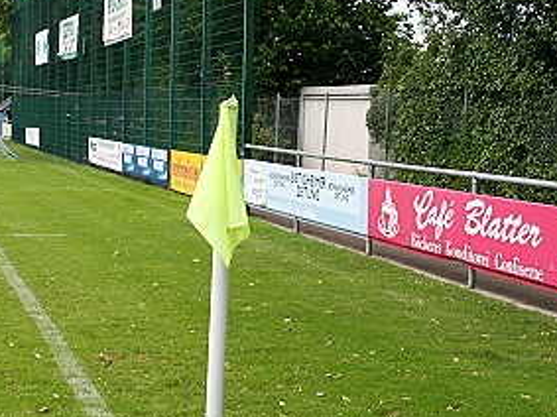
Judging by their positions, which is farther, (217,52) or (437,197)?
(217,52)

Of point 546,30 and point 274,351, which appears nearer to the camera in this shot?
point 274,351

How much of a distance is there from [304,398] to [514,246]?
14.1 feet

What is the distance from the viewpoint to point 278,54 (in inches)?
1390

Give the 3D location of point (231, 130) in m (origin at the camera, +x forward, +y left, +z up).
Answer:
(3.70, 0.16, 0.26)

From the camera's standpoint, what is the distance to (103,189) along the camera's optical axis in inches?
944

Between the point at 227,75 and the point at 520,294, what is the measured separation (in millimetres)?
10736

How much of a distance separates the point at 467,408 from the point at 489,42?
15.5 meters

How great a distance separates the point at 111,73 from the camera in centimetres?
3091

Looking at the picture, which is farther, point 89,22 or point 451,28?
point 89,22

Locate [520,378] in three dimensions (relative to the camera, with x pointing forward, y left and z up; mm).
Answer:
(7286, -1595, -1122)

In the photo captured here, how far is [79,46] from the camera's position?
119 feet

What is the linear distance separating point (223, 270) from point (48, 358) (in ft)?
12.8

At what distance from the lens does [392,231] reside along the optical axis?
12.9 m

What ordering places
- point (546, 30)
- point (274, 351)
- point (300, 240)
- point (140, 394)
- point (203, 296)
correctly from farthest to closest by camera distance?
point (546, 30) → point (300, 240) → point (203, 296) → point (274, 351) → point (140, 394)

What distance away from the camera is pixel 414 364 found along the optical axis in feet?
24.9

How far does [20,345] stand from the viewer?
779cm

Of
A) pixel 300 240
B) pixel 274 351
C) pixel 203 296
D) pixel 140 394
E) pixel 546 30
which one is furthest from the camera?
pixel 546 30

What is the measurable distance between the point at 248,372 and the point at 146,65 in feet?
66.8

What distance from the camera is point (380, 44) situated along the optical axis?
36902mm

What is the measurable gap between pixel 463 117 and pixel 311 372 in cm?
1357

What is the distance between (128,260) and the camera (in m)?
12.5

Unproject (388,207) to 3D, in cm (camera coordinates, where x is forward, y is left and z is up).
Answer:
(1300, -130, 1)
